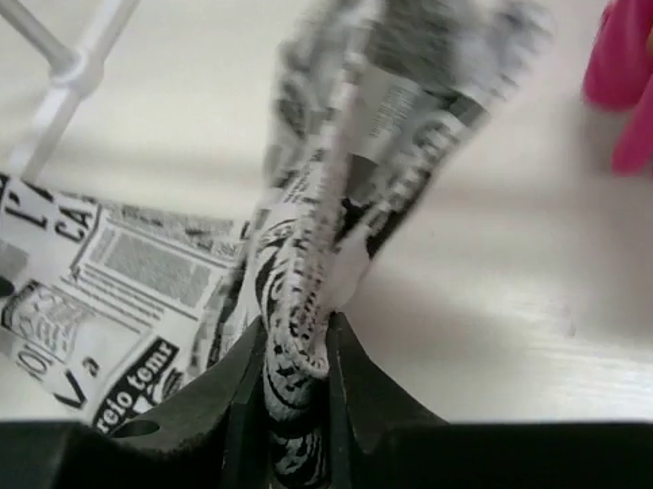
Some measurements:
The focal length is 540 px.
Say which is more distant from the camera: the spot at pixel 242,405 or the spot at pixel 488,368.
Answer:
The spot at pixel 488,368
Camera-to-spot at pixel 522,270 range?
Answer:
Approx. 37.5cm
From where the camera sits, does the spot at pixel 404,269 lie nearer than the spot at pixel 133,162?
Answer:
Yes
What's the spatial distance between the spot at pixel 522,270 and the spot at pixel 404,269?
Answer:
Approx. 8.4cm
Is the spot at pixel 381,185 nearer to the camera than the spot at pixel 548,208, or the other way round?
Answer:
The spot at pixel 381,185
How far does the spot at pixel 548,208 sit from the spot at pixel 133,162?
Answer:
Approx. 39.6cm
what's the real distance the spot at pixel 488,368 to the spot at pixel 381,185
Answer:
Approx. 23.1cm
